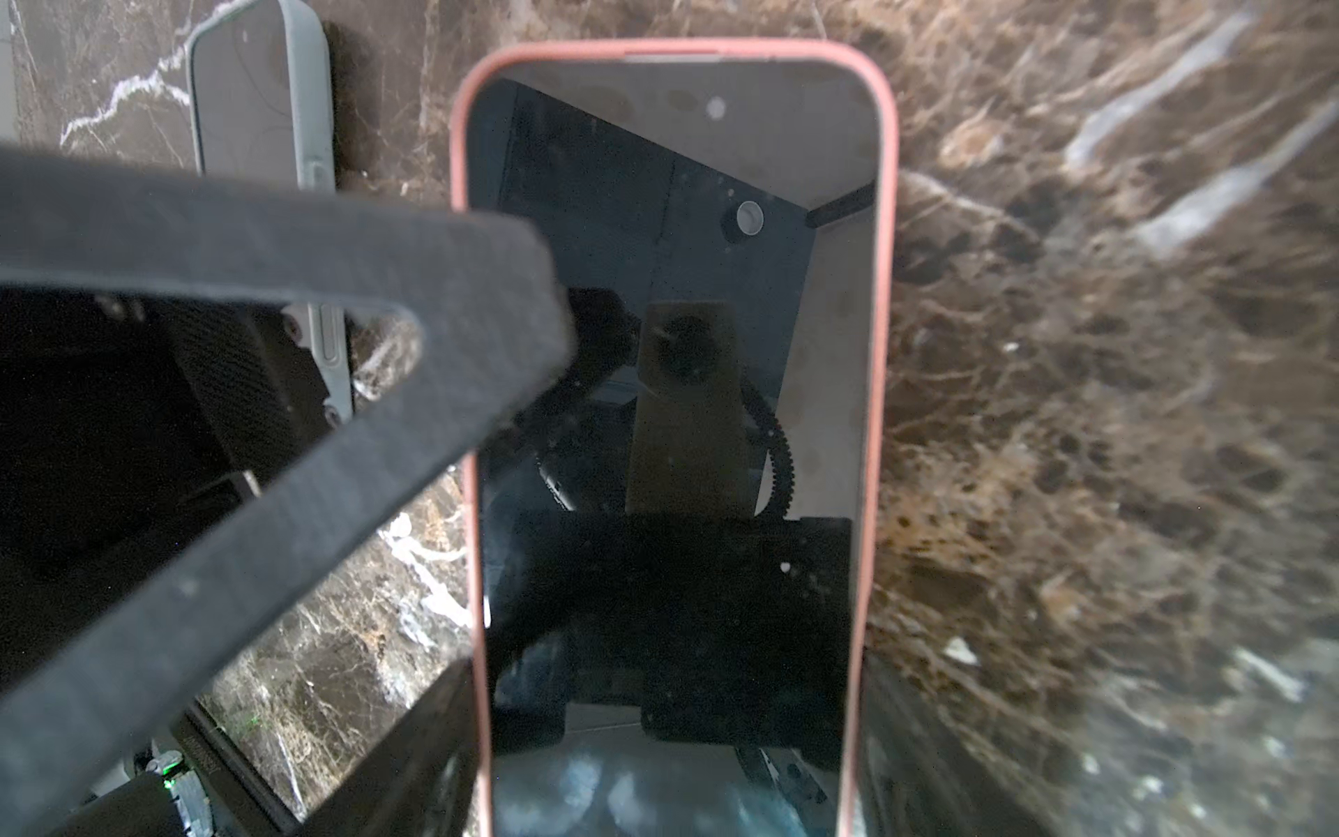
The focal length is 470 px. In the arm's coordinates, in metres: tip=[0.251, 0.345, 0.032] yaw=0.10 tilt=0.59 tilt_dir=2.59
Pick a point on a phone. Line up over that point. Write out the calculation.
Phone: at (258, 59)
Going straight down, the gripper lands at: (670, 683)
Offset right in the picture ≈ -0.154 m
Offset up in the picture ≈ 0.150 m
Picture right, in the arm's axes = (cos(yaw), sin(yaw)) = (cos(0.10), sin(0.10)) = (0.995, 0.100)
Picture up, in the arm's axes = (-sin(yaw), cos(yaw)) = (-0.100, 0.995)
Move = offset right * picture right + offset up * picture up = -0.154 * (0.995, 0.100) + 0.150 * (-0.100, 0.995) = (-0.168, 0.134) m
Goal = tip + move = (0.251, 0.345) + (-0.168, 0.134) = (0.083, 0.479) m
Distance to move = sqrt((-0.168)^2 + 0.134^2) = 0.215 m
Lined up before the move (within 0.02 m)? 0.215 >= 0.02, so no
